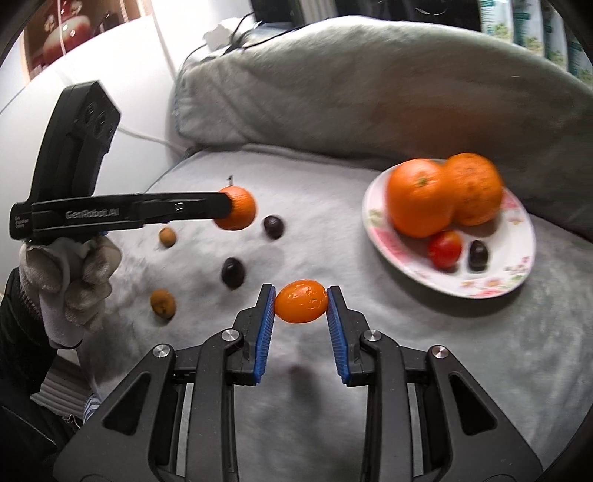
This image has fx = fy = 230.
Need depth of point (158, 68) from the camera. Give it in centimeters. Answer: roughly 33.0 cm
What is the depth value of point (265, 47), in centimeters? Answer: roughly 23.0 cm
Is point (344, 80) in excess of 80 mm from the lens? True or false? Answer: true
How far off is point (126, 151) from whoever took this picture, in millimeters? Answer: roughly 353 mm
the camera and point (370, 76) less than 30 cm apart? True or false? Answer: true
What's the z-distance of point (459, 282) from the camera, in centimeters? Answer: roughly 13.5 cm
